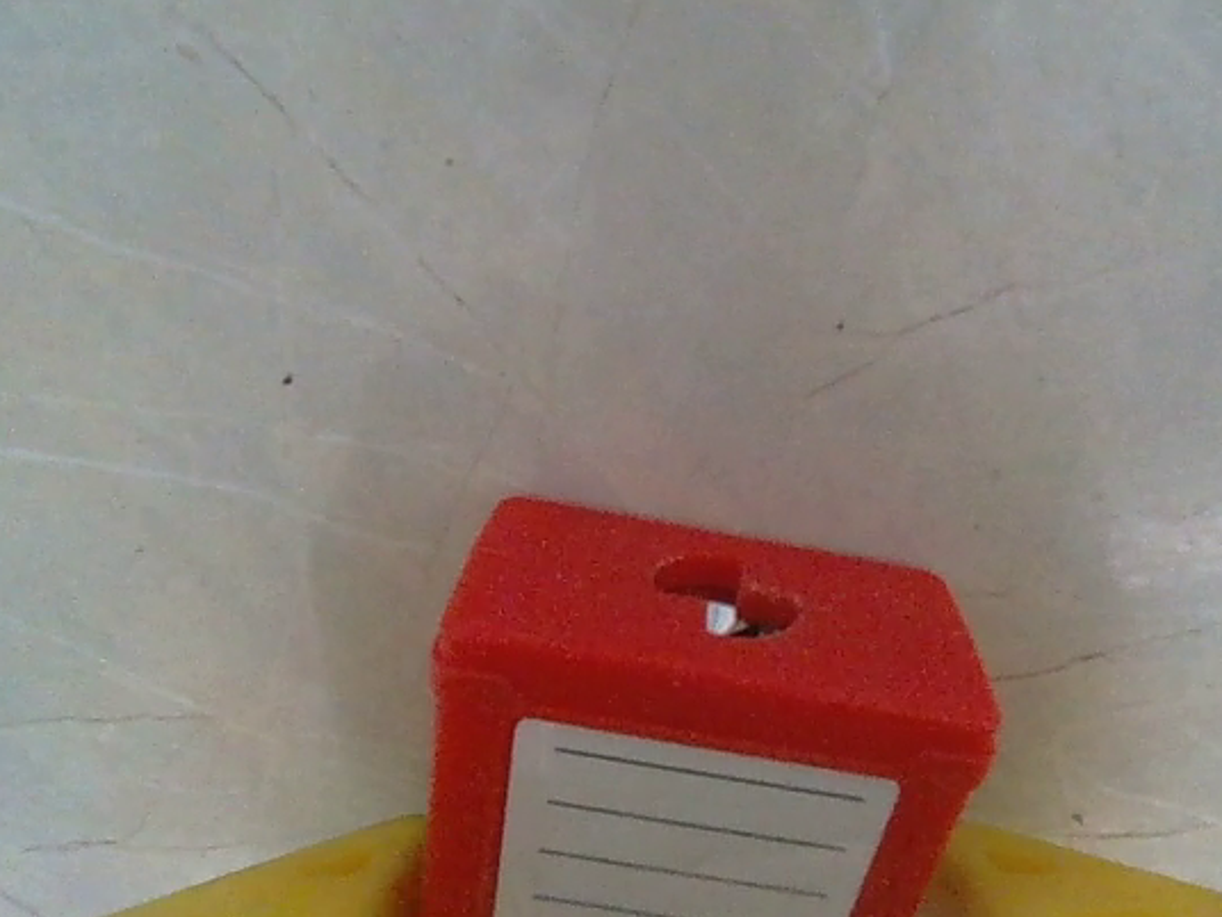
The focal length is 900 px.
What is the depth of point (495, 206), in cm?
6.4
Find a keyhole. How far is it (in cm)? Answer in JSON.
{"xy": [735, 610], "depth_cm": 7.0}
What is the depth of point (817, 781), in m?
0.063
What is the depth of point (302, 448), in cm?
7.4
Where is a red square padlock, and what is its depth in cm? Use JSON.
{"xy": [719, 742], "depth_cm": 6.2}
